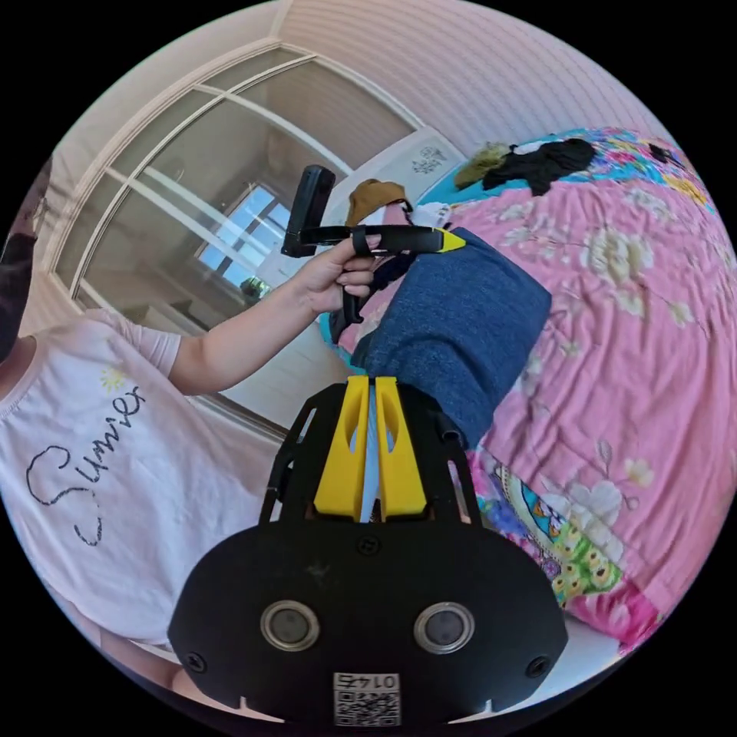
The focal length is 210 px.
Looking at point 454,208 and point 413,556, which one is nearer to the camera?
point 413,556

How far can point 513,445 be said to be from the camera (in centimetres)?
24.8

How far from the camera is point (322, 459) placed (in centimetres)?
7.3

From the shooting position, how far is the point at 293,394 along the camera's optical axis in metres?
1.75

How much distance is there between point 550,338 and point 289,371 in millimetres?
1675

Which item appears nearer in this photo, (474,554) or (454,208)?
(474,554)

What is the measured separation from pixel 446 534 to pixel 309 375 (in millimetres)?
1769

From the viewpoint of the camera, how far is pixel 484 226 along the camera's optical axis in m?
0.54

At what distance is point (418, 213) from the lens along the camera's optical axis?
69.2 centimetres

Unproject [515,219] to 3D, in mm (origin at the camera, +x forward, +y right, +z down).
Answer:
(450, 443, -463)

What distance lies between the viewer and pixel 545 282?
0.32 meters

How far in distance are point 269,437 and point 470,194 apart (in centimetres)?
223.8

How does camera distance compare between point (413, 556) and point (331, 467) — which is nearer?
point (413, 556)

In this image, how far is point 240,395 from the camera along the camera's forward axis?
5.152 ft

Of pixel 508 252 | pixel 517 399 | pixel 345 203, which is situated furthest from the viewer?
pixel 345 203

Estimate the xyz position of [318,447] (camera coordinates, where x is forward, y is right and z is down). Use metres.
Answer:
(0.077, -0.018, 0.028)

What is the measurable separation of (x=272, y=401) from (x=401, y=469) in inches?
72.22

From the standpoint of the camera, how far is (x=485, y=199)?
61.3 cm

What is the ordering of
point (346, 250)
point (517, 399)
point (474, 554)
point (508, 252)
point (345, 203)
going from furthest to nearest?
point (345, 203), point (508, 252), point (517, 399), point (346, 250), point (474, 554)

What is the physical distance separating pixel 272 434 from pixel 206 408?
0.64m

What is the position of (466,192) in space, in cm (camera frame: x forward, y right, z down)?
(84.7, 54.2, -100.0)

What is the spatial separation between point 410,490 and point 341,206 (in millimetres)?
1534

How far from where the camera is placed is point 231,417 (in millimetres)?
1435
